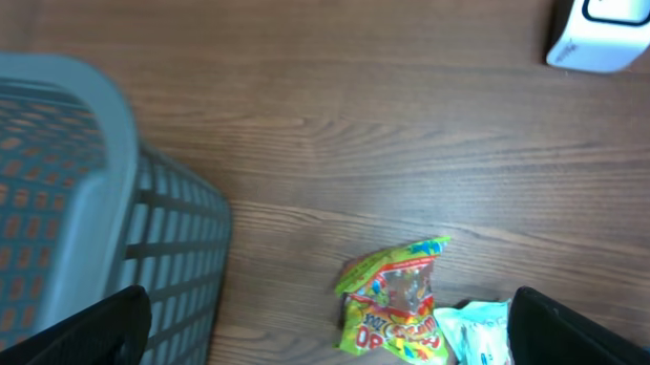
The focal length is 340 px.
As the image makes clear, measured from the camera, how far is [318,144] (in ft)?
1.529

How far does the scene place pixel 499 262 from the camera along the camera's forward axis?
16.18 inches

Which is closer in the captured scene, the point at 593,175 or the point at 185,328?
the point at 185,328

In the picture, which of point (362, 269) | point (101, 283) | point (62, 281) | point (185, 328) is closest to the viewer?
point (101, 283)

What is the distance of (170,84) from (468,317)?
0.512m

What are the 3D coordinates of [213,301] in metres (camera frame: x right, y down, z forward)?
(-0.134, 0.143, 0.407)

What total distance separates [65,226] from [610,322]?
686 mm

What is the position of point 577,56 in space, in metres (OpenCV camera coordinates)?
(0.307, -0.154, 0.413)

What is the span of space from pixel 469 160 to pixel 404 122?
9.7cm

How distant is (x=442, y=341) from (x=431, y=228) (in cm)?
13.2

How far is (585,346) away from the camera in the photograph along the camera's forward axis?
0.063 m

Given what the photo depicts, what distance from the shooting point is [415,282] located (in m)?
0.365

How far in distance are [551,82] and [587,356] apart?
0.479 metres

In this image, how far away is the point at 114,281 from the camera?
0.193 m

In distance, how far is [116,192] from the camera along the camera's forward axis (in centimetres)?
18.6

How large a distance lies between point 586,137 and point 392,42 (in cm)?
27.7

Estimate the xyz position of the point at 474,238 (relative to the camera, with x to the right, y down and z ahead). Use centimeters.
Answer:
(18.4, 7.0, 41.9)

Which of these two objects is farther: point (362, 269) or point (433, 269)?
point (433, 269)

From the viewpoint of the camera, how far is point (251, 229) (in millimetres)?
458

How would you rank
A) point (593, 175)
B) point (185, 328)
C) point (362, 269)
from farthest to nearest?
point (593, 175)
point (362, 269)
point (185, 328)

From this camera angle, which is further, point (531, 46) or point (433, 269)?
point (531, 46)

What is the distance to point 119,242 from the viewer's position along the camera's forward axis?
0.189 metres

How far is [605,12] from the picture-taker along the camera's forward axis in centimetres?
37.9
